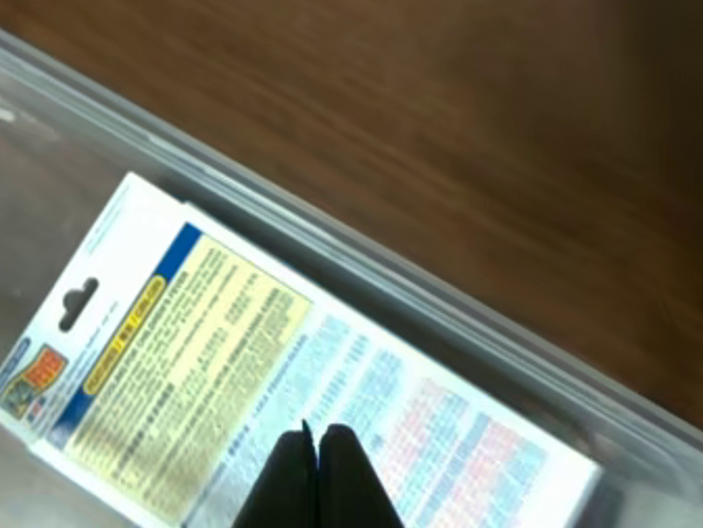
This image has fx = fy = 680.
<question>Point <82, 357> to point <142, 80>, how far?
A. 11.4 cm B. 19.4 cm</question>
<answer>A</answer>
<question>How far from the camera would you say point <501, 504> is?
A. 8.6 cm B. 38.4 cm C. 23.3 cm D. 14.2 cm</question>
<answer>C</answer>
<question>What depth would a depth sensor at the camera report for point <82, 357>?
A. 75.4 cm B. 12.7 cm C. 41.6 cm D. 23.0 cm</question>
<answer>D</answer>
